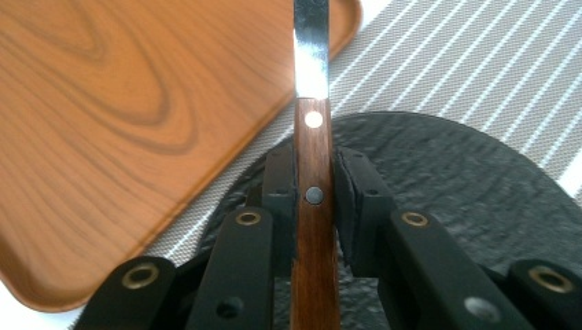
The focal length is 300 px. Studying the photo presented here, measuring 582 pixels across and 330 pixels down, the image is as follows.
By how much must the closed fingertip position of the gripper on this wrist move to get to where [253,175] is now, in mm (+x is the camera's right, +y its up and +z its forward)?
(-28, 1, 43)

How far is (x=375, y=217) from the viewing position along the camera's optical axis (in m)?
0.076

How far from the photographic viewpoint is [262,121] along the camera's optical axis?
0.603 ft

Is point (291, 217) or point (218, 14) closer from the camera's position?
point (291, 217)

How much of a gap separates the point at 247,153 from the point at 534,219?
0.158 metres

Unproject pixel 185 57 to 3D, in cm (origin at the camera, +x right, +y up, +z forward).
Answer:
(-6.9, 7.2, 19.8)

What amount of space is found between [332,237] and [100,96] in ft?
0.597

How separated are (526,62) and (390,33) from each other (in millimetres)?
89

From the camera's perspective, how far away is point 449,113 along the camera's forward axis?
185 mm

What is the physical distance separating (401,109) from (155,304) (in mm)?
175

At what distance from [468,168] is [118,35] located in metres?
0.236

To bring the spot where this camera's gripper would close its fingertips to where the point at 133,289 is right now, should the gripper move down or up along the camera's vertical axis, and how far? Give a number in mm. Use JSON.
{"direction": "down", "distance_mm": 17}

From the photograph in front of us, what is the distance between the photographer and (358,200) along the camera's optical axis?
0.252ft

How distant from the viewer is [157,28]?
204mm

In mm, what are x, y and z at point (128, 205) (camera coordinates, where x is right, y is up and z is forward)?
(-95, -24, 174)

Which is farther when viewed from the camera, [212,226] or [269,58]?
[269,58]

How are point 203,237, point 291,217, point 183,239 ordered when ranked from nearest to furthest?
point 291,217, point 203,237, point 183,239

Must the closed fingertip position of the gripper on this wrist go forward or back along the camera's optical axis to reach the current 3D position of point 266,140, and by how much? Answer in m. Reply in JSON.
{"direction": "forward", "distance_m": 0.072}

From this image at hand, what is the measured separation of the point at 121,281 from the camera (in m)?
0.057

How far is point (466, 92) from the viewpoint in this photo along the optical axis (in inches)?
7.42

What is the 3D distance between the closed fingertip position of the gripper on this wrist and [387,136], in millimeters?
70

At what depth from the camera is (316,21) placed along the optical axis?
0.330 ft

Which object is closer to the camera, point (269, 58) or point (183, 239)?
point (183, 239)

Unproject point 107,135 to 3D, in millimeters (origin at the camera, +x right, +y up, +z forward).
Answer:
(-114, 18, 185)

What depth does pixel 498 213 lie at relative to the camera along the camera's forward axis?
155 mm

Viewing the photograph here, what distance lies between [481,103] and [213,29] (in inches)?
7.13

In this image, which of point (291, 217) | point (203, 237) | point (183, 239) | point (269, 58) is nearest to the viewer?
point (291, 217)
